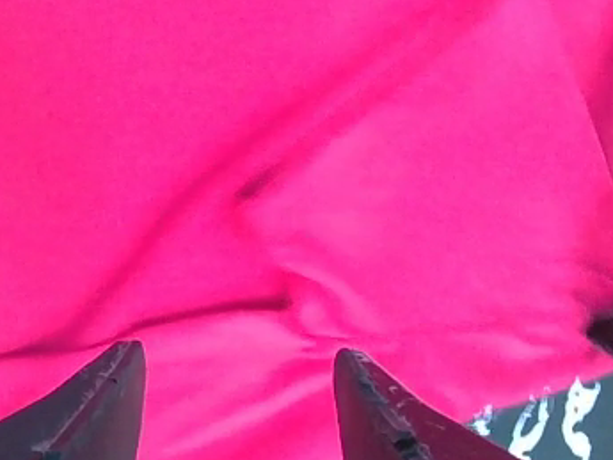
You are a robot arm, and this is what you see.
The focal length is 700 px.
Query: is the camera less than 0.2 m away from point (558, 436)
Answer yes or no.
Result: no
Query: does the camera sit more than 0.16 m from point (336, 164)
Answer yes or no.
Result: yes
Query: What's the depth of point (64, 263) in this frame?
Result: Roughly 0.237 m from the viewpoint.
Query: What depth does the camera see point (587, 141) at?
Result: Roughly 0.351 m.
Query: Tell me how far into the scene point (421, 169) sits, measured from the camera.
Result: Its depth is about 0.307 m.
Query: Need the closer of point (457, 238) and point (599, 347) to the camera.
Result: Point (457, 238) is the nearer one.
